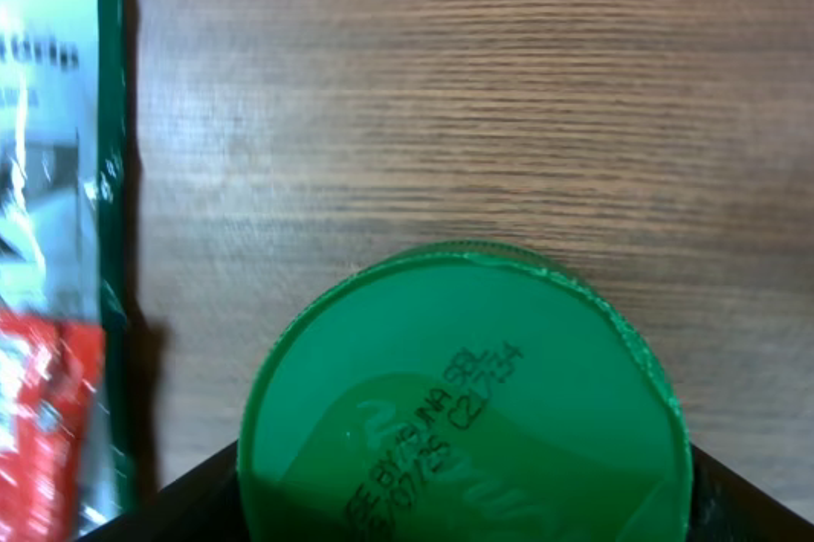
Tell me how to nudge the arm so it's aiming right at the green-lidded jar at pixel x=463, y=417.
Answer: 0.000 meters to the right and 0.026 meters up.
